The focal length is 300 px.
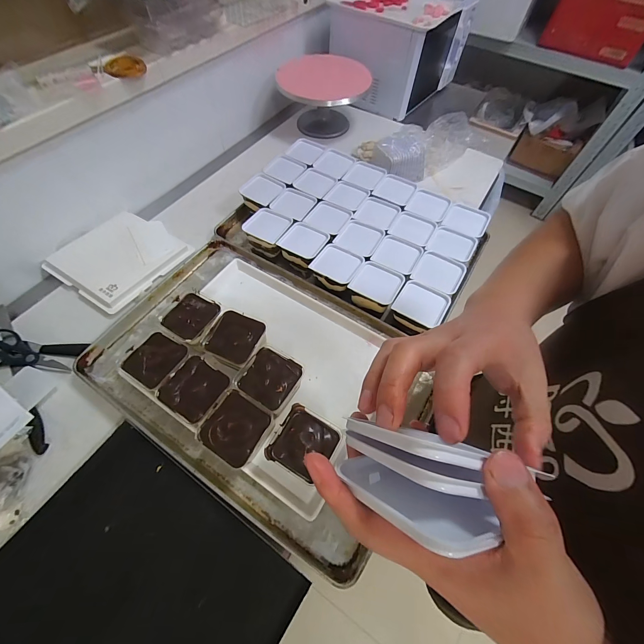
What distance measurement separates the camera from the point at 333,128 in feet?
3.383

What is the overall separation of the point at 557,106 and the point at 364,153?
5.739 ft

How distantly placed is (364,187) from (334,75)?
52.0cm

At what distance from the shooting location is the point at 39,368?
1.898ft

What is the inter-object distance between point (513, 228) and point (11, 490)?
2620mm

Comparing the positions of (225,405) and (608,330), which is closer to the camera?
(608,330)

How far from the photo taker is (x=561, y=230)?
32.6 cm

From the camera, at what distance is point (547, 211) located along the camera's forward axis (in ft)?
6.625

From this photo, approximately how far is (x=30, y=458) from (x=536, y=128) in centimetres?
265.6

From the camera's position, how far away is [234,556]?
495 millimetres

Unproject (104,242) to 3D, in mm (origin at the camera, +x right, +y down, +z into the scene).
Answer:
(-502, -183, 694)

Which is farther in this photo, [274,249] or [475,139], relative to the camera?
[475,139]

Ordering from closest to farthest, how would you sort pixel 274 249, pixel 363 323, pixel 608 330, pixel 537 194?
pixel 608 330
pixel 363 323
pixel 274 249
pixel 537 194

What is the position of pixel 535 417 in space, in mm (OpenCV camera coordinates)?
(137, 61, 192)

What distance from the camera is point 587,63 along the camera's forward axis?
4.688ft

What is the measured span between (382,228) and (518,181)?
72.06 inches

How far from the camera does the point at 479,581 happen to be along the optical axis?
148 mm

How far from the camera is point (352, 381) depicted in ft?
1.873

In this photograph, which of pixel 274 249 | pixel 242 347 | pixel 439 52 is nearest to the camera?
pixel 242 347

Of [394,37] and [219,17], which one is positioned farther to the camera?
[394,37]

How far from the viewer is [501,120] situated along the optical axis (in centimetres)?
190.8

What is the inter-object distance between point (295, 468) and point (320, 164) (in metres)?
0.750

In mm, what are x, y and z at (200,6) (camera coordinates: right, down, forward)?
(-277, -720, 689)
